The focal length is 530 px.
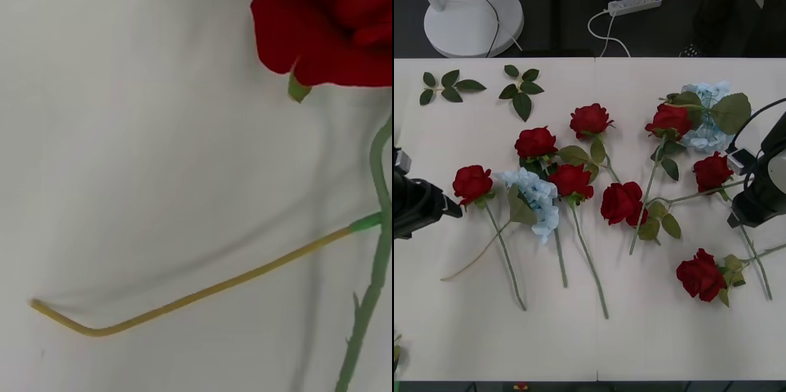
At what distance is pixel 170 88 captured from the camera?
183 mm

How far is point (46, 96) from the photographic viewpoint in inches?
6.94

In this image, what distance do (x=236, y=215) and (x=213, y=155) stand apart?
0.031 meters

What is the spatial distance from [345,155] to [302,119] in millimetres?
27

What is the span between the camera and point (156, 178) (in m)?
0.203

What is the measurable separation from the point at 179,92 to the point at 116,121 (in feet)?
0.082

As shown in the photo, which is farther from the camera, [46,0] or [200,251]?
[200,251]

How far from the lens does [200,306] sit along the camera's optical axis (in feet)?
0.806

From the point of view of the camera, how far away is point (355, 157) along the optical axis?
21.4cm

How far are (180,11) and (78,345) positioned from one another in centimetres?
15.7

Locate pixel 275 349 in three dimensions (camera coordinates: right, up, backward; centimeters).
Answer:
(3.9, -7.4, -27.2)

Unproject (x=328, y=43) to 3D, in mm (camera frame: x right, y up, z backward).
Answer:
(35, 40, -132)

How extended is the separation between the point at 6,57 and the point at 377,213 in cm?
16.6

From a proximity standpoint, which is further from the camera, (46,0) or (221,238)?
(221,238)

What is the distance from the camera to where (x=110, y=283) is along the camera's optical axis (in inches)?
9.00

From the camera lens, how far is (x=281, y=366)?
11.01 inches

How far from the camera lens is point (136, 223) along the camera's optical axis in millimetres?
213

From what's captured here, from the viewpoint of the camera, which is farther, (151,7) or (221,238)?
(221,238)

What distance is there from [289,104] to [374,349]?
6.11 inches

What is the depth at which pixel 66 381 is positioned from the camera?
0.848 feet

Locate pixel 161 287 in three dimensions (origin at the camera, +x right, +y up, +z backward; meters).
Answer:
(-0.015, -0.039, -0.235)
